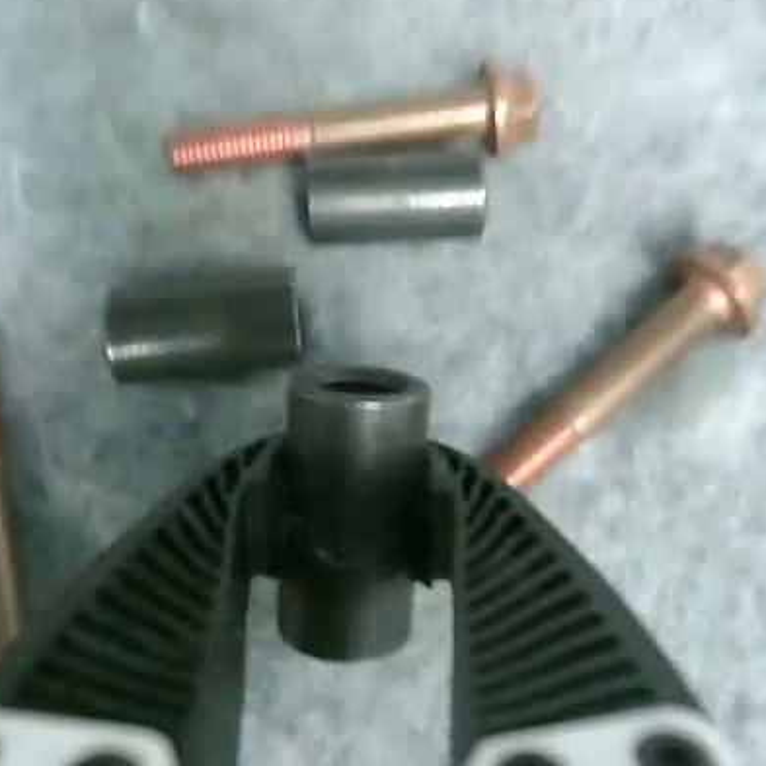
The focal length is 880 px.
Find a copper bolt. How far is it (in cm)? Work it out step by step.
Position in the image: (720, 293)
Opposite edges: (548, 471), (747, 259)
Size in pixels = sqrt((747 - 548)**2 + (471 - 259)**2) = 291 px
Actual size ~ 5.3 cm
Distance = focal length * actual size / size in pixels = 880 * 5.3 / 291 = 16.0 cm
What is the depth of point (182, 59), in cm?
18.3
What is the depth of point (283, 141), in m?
0.17
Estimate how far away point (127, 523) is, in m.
0.15
